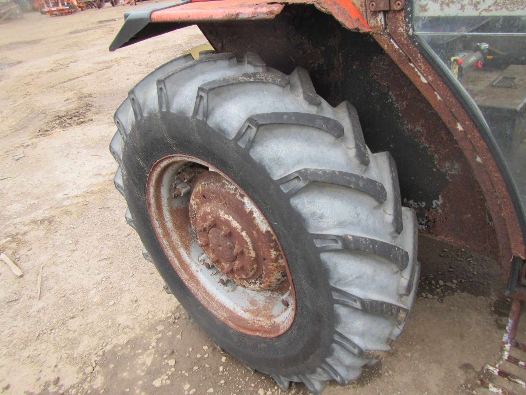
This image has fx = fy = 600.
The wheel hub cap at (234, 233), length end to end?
About 0.43 metres.
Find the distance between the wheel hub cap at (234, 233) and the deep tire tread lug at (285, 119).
About 0.47 metres.
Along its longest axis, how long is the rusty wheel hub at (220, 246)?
About 0.68 metres.
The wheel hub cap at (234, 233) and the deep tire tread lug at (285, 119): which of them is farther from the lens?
The wheel hub cap.
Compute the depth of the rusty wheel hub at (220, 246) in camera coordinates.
About 1.84 metres.
